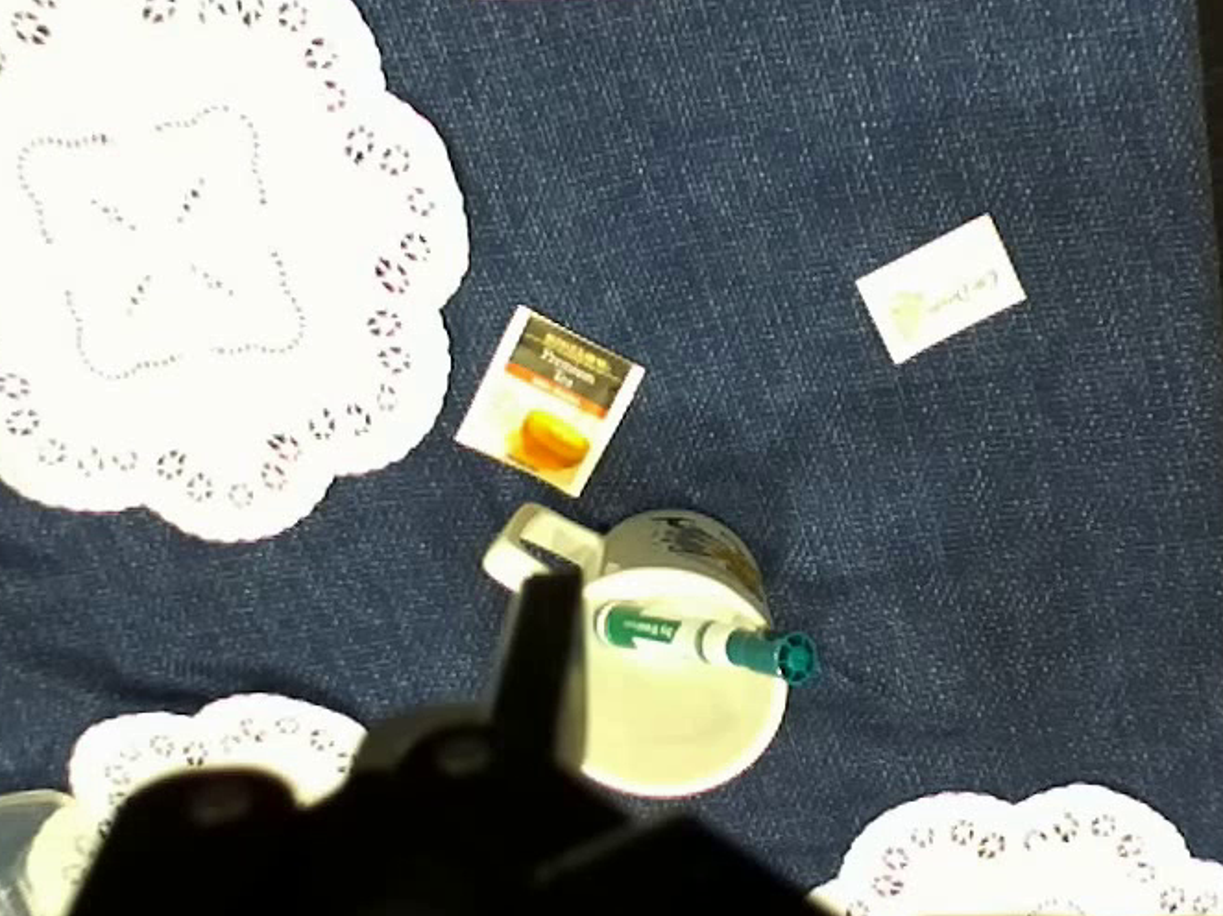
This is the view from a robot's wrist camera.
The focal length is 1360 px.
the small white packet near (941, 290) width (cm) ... 4
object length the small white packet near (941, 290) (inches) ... 2
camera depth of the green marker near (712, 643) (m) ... 0.51
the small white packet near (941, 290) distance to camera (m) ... 0.55
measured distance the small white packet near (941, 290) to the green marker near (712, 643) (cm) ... 17
